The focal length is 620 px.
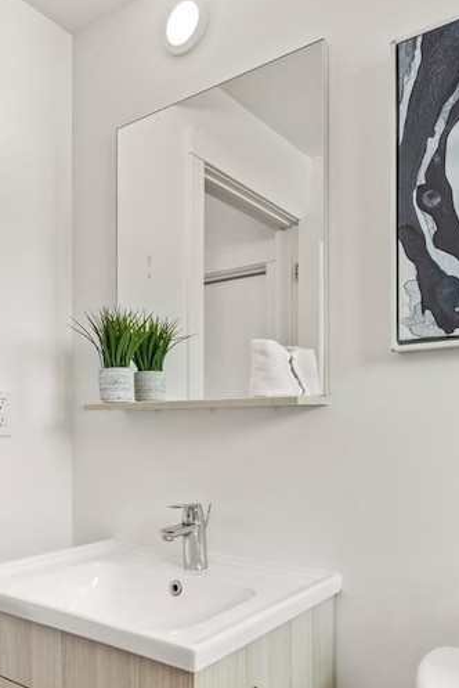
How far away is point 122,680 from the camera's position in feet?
2.92

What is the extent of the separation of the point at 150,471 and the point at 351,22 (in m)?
1.07

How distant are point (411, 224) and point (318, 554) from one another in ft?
2.19

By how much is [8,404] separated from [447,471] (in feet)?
3.45

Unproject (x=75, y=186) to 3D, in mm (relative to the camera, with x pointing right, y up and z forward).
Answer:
(-449, 443, 1832)

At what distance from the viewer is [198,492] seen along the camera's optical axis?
145cm

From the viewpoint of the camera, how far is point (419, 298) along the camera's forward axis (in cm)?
119

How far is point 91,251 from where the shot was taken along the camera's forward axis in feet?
5.77

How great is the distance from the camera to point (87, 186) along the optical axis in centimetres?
180

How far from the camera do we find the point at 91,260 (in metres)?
1.75

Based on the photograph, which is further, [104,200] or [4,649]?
[104,200]

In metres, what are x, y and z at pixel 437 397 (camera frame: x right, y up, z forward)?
(0.38, -0.11, 1.16)

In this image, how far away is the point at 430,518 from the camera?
1139mm

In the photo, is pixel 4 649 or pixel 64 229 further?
pixel 64 229

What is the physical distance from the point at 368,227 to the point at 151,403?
0.61 metres

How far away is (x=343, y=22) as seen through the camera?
1.38 m

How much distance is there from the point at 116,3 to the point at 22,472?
1.27m

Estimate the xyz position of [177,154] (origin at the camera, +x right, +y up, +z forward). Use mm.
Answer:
(-132, 449, 1582)

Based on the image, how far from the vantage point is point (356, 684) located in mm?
1175

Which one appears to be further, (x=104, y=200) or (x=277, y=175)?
(x=104, y=200)

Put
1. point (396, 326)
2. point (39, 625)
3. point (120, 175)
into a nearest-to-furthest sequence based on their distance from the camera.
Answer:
point (39, 625) → point (396, 326) → point (120, 175)

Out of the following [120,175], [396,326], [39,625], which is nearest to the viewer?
[39,625]

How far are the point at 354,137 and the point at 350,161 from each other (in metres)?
0.05
